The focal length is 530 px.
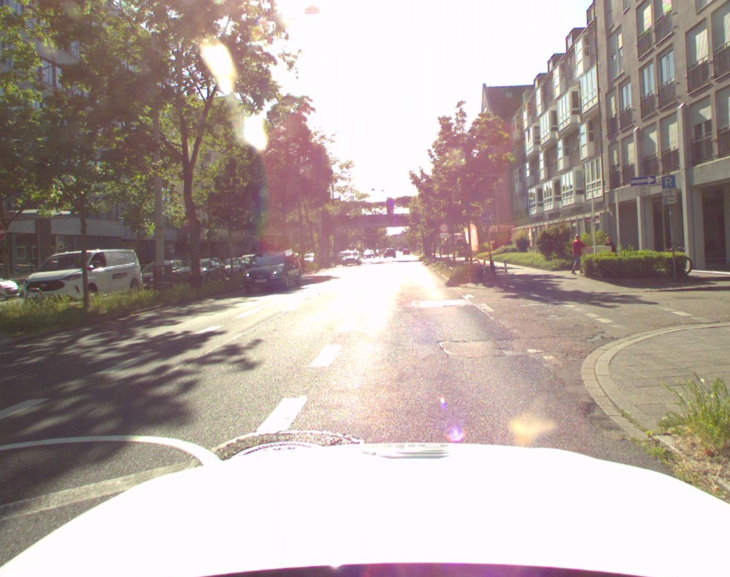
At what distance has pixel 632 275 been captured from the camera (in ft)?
56.0

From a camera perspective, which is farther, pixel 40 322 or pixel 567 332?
pixel 40 322

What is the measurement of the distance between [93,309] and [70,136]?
15.5 feet

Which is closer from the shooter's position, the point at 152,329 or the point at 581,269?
the point at 152,329

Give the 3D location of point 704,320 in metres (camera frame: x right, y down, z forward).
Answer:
(6.16, 0.56, 9.19)

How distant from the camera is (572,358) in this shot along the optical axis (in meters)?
6.75

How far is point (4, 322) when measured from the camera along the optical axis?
13143mm

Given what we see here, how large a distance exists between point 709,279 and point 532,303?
8.11 metres

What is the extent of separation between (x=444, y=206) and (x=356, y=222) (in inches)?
1669

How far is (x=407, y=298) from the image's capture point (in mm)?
15400

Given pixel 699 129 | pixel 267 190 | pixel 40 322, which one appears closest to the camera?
pixel 40 322

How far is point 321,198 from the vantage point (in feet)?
132

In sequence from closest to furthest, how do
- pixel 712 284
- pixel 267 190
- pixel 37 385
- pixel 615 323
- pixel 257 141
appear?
1. pixel 37 385
2. pixel 615 323
3. pixel 712 284
4. pixel 257 141
5. pixel 267 190

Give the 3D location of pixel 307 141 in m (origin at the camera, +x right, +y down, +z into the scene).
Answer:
(-4.08, -10.69, 38.11)

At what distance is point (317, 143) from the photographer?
40.4 metres

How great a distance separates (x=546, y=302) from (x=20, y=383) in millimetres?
10231

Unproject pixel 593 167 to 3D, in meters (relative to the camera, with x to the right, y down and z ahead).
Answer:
(14.60, -7.54, 31.89)

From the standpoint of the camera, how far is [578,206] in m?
36.4

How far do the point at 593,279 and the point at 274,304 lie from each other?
11256 millimetres

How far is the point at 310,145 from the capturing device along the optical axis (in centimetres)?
3922

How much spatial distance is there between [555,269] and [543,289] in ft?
25.9

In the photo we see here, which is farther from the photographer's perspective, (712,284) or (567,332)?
(712,284)

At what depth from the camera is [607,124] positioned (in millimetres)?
27315
